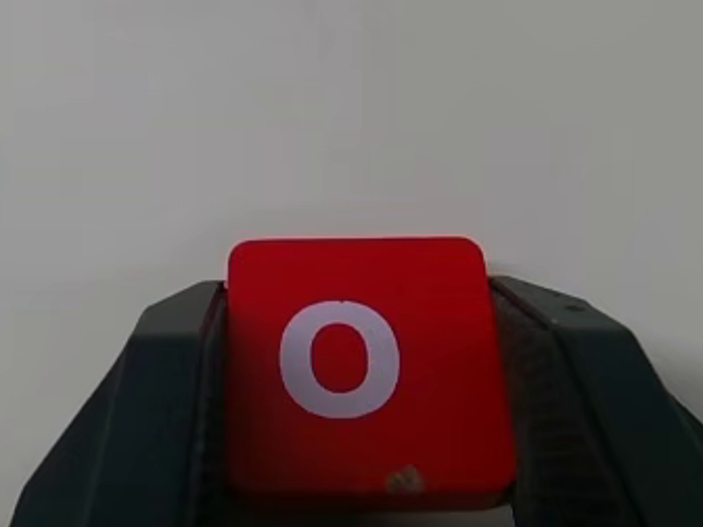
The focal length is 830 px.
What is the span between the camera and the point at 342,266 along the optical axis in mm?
97

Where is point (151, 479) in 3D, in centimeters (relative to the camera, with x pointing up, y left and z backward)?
(-1.6, 1.5, -6.2)

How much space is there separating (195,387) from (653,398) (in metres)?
0.038

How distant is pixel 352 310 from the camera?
0.094m

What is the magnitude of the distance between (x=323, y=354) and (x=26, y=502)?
37 mm

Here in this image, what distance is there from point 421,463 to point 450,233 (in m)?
0.051

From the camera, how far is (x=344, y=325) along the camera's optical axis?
93mm

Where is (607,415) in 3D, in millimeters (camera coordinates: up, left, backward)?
(-12, -21, -70)

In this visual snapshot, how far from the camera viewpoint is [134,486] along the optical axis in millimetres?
62

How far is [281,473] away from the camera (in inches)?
3.35

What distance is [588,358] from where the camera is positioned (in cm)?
7.6

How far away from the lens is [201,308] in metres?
0.088

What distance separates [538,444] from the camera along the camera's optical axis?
0.081m

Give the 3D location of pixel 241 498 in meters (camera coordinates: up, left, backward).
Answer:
(-0.024, 0.011, -0.086)

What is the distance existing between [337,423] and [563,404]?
0.95 inches

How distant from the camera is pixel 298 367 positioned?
0.296ft

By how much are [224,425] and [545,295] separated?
0.039 metres
